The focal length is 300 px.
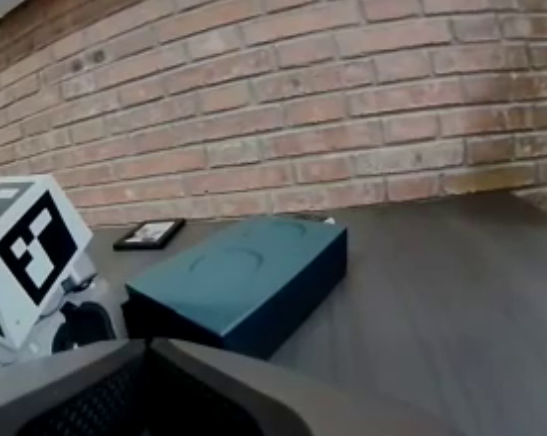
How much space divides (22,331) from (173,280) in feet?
0.620

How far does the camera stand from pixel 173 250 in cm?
53.7

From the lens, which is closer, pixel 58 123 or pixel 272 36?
pixel 272 36

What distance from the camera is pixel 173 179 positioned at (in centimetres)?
65.4

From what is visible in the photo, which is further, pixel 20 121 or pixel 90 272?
pixel 20 121

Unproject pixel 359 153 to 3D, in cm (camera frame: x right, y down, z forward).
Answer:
(17.4, -12.4, 62.0)

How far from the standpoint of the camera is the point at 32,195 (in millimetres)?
123

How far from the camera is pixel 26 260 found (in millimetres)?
119

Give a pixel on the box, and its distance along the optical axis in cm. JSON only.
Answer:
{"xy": [244, 280], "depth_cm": 29.6}

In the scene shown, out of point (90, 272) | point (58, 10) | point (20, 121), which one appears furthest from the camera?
point (20, 121)

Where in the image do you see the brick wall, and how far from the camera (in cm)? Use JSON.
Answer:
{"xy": [304, 90], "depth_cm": 58.3}

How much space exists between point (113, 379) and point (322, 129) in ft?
1.951

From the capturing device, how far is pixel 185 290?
28.5 cm

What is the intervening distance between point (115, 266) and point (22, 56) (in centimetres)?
66.5

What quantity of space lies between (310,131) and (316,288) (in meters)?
0.362

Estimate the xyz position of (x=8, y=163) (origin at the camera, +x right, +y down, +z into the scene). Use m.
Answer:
(-0.787, -0.164, 0.656)

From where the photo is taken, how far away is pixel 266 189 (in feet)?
2.141

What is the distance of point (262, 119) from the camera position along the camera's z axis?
605 mm

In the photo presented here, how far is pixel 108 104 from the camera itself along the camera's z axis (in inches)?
23.46
